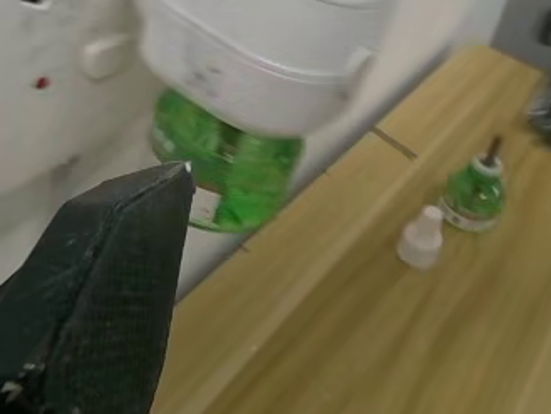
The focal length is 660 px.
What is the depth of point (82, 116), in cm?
19.1
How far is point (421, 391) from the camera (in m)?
0.38
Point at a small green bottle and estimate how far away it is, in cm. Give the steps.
Location: (473, 201)
Opposite edges: (448, 183), (503, 183)
Apparent size = 503 - 448 = 55 px
True size ≈ 4.0 cm
Distance = focal length · true size / apparent size = 660 · 4.0 / 55 = 48.0 cm
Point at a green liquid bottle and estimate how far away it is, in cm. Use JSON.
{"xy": [242, 171], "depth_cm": 18.7}
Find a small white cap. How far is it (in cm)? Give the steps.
Location: (421, 242)
Opposite edges: (413, 265), (433, 207)
Apparent size = √((433 - 413)² + (265 - 207)²) = 61 px
True size ≈ 4.2 cm
Distance = focal length · true size / apparent size = 660 · 4.2 / 61 = 45.4 cm
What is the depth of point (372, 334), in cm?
40.1
